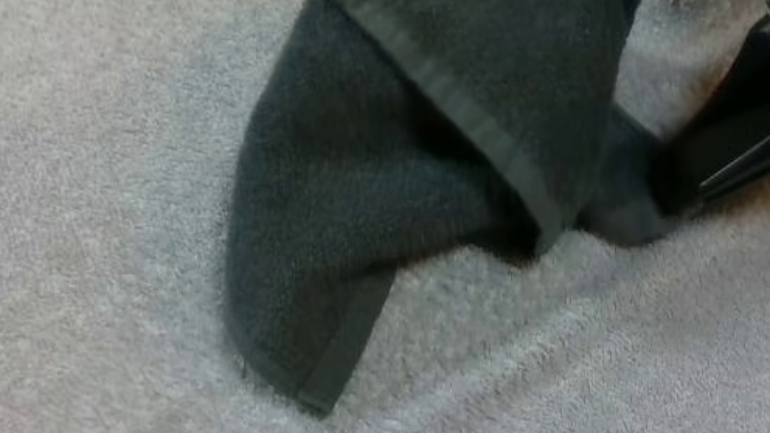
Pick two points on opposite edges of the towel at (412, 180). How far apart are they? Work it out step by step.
Actual span ≈ 16.5 cm
Edges: (238, 180), (643, 180)
Span in the image = 643 − 238 = 405 px
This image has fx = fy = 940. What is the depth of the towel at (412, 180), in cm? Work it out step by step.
Depth = focal length × actual span ÷ span in the image = 940 × 16.5 ÷ 405 = 38.3 cm
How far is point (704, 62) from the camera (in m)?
0.44
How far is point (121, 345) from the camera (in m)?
0.34
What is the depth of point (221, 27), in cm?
40.7
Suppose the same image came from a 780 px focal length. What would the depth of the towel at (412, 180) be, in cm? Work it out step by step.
Depth = focal length × actual span ÷ span in the image = 780 × 16.5 ÷ 405 = 31.8 cm
